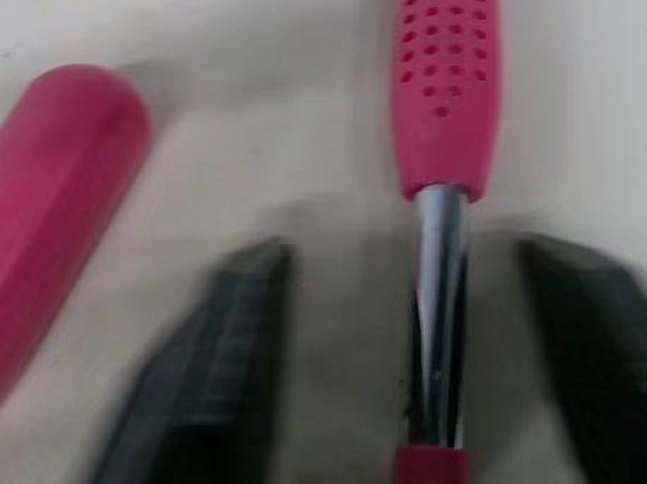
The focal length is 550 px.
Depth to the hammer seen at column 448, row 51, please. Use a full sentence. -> The distance from the camera to the hammer seen at column 448, row 51 is 10.3 cm.
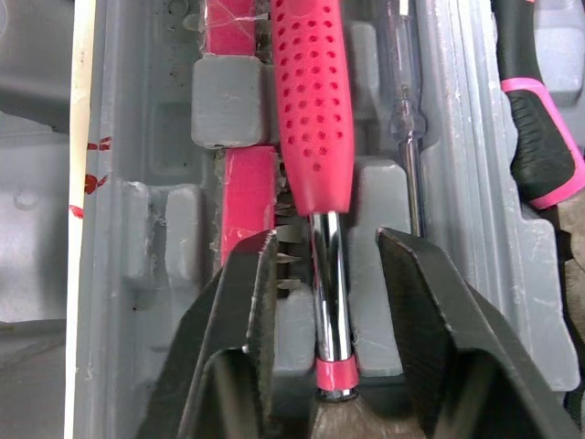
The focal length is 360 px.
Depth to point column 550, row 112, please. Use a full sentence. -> The distance from the camera to point column 550, row 112 is 11.2 cm.
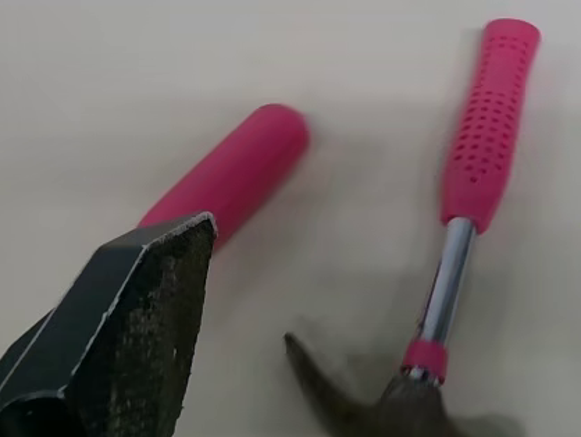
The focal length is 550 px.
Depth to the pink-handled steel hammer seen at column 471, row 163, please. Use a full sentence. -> The distance from the camera to the pink-handled steel hammer seen at column 471, row 163 is 16.9 cm.
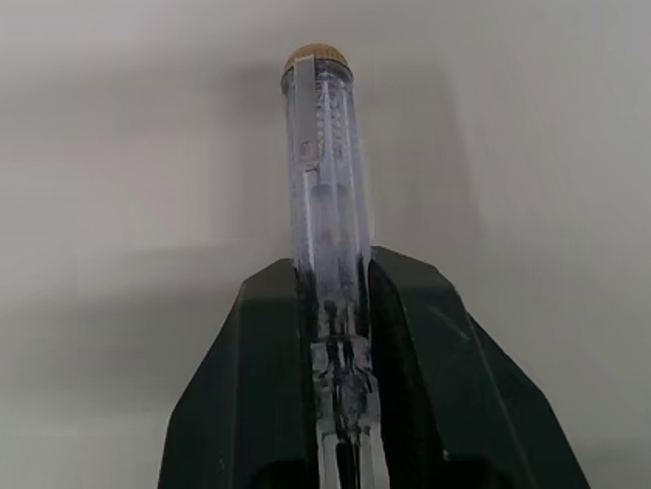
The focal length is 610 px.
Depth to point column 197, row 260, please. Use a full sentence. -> The distance from the camera to point column 197, row 260 is 10.8 cm.
